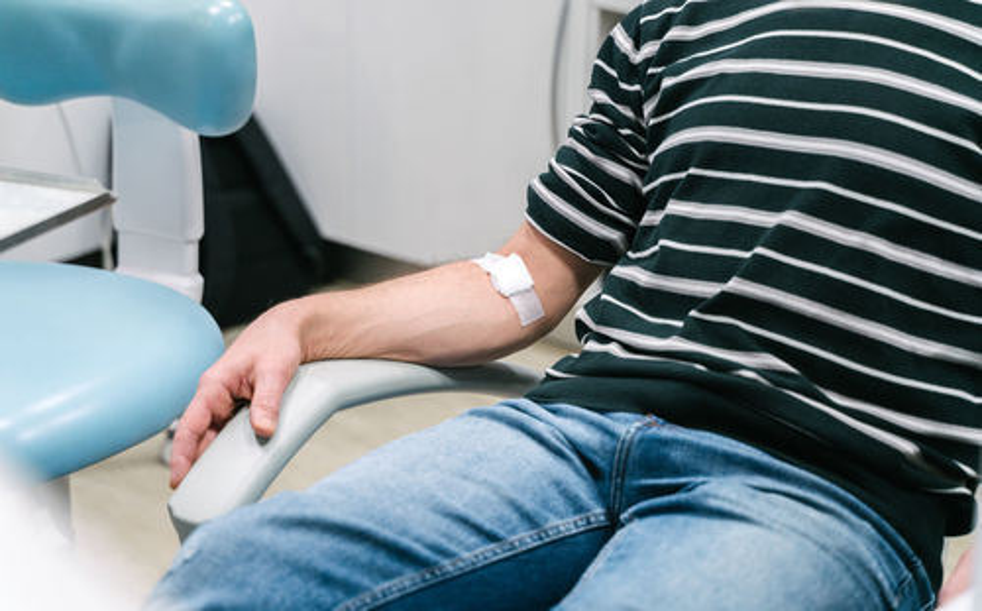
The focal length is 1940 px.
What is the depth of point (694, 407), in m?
1.665
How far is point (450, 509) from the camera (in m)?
1.611
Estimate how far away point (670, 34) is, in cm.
182.2
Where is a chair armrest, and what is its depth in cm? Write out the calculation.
Pixel: (305, 415)
Edges: (167, 505), (525, 368)
Size in pixels = sqrt((525 - 167)^2 + (505 - 368)^2) = 383 px
Real size: about 32.0 cm
Depth = focal length * real size / size in pixels = 1940 * 32.0 / 383 = 162.1 cm
